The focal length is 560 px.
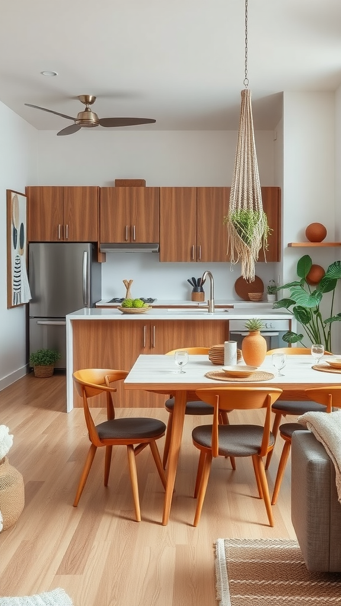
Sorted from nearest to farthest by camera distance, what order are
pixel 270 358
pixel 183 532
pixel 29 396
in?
pixel 183 532, pixel 270 358, pixel 29 396

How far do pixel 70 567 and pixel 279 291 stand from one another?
14.9ft

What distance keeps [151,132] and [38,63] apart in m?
2.52

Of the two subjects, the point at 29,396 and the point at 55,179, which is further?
the point at 55,179

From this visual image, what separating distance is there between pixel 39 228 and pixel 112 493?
4.25 metres

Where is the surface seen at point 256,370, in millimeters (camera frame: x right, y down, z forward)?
(473, 372, 3123)

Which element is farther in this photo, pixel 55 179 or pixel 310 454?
pixel 55 179

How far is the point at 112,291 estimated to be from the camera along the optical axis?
7312 mm

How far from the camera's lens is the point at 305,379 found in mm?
2949

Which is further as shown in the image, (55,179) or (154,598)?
(55,179)

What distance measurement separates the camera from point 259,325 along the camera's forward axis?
3311 mm

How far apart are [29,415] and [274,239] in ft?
10.9

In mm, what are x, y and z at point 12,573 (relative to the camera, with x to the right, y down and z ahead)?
(-664, 1135, 2365)

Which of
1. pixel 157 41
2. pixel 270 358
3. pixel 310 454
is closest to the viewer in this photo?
pixel 310 454

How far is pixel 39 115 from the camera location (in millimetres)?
6488

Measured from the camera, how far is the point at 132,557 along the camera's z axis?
2521 millimetres

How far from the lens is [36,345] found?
6.90 meters

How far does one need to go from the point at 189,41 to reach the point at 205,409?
286 cm

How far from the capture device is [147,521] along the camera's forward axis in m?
2.90

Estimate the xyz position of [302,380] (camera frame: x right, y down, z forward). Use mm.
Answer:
(677, 400, 2898)

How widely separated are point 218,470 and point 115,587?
1476 mm

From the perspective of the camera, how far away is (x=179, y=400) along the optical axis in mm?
2912

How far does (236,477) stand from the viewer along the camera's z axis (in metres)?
3.51
